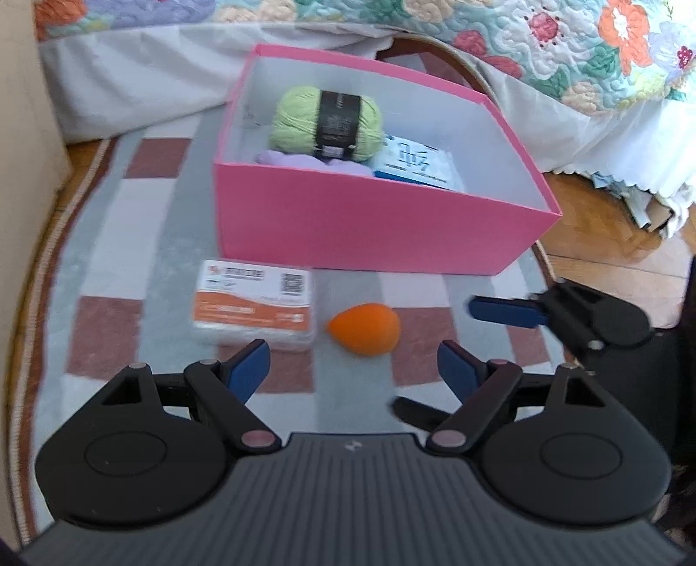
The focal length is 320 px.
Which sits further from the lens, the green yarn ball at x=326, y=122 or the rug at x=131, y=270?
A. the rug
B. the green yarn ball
B
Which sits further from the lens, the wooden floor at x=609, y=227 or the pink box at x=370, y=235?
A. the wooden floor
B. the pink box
A
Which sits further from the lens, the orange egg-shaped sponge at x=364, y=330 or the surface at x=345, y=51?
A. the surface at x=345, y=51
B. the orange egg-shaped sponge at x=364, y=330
A
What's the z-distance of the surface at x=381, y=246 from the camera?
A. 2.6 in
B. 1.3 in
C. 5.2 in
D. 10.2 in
D
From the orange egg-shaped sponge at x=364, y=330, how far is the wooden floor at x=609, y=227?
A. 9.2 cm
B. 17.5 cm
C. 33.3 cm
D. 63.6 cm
D
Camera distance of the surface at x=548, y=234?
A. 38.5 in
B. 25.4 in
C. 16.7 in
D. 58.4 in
C
